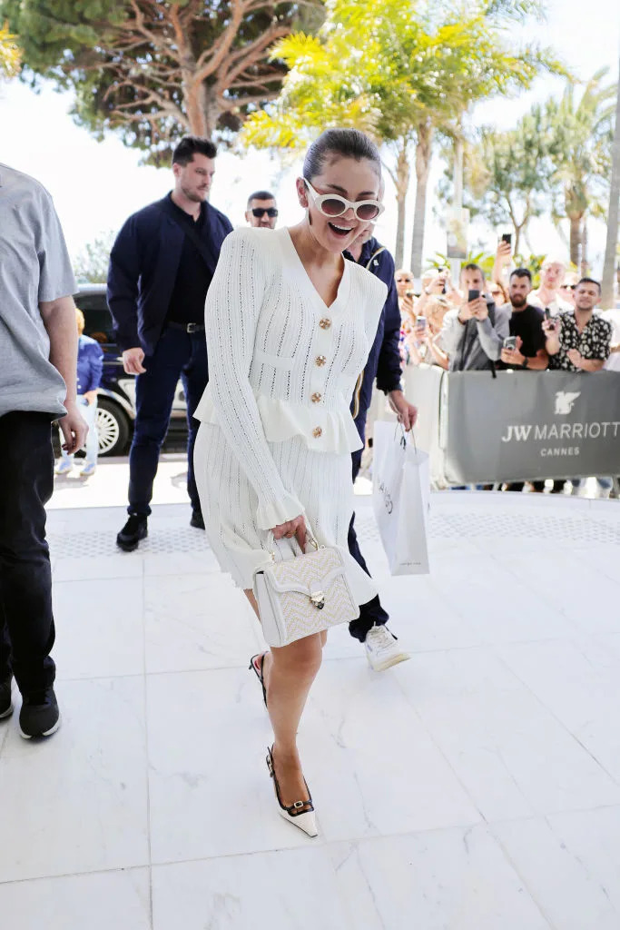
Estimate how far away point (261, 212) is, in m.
3.900
